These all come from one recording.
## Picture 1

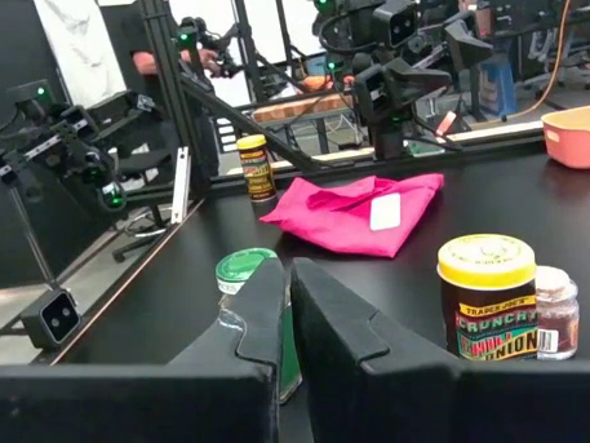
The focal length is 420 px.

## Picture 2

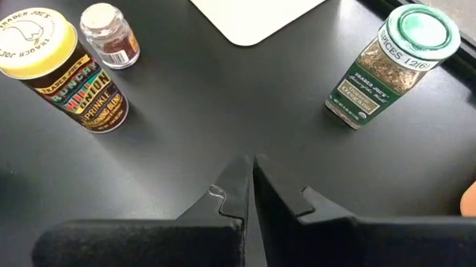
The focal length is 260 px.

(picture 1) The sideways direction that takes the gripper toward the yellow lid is right.
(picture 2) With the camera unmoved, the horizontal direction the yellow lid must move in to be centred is right.
